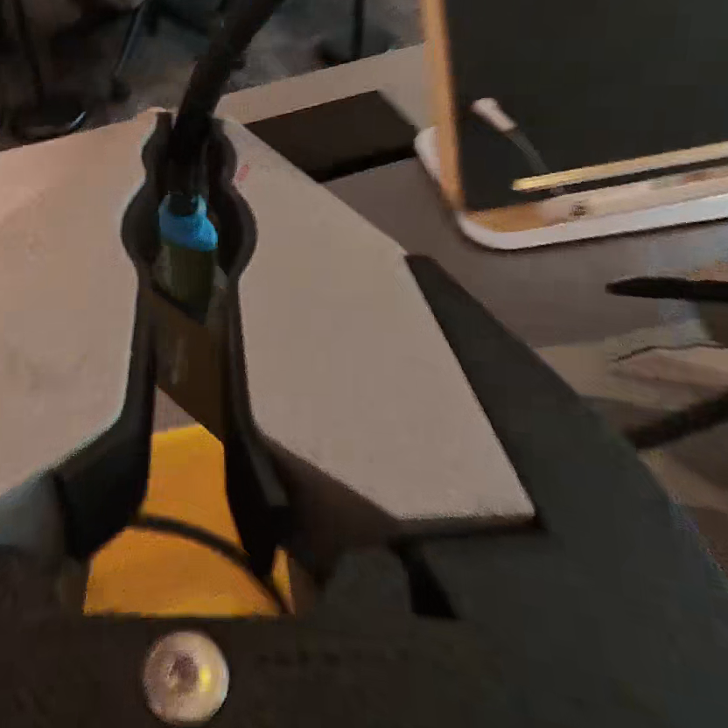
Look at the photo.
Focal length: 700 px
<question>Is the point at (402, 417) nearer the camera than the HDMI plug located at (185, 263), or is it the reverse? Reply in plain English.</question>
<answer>The point at (402, 417), I think.</answer>
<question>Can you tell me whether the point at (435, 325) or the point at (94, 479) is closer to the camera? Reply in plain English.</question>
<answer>That's the point at (94, 479).</answer>
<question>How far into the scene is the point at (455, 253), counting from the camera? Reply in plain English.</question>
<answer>The point at (455, 253) sits about 58.8 cm away.</answer>
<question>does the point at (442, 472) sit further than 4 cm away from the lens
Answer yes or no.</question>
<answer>Yes</answer>
